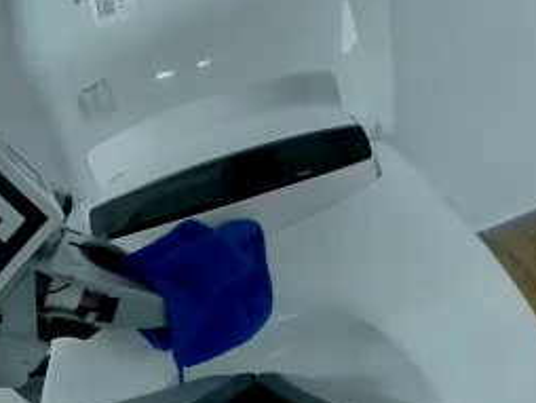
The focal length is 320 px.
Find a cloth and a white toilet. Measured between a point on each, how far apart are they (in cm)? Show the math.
Cloth: pixel (203, 288), depth ≈ 24.0 cm
White toilet: pixel (456, 283), depth ≈ 21.0 cm
Offset across the image ≈ 18.9 cm
Depth offset = 24.0 - 21.0 = 3.0 cm
Distance = √(offset across the image² + depth offset²) = √(18.9² + 3.0²) = 19.1 cm
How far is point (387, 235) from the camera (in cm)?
26.4
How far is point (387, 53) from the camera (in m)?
0.29
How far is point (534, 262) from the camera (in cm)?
55.7
